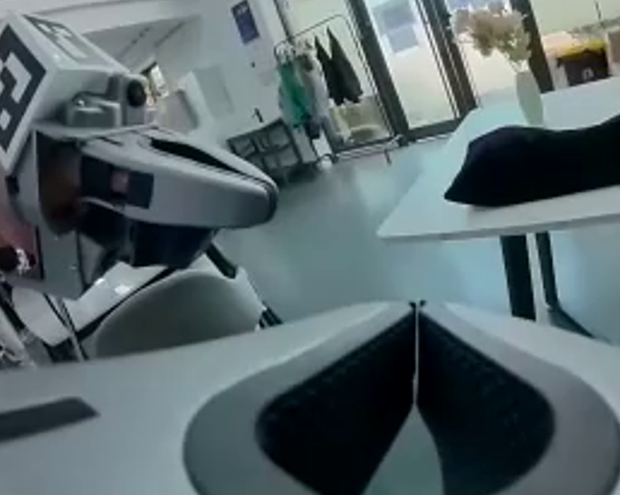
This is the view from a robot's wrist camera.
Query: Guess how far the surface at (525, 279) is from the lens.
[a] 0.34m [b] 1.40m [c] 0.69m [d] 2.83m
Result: c
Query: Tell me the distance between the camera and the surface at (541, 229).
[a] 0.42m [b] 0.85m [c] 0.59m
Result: a
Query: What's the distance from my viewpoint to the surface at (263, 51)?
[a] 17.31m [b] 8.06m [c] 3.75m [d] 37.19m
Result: c
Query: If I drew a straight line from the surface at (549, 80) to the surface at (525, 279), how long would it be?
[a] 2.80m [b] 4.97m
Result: a
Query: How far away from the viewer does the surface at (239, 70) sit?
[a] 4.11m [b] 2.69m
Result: a
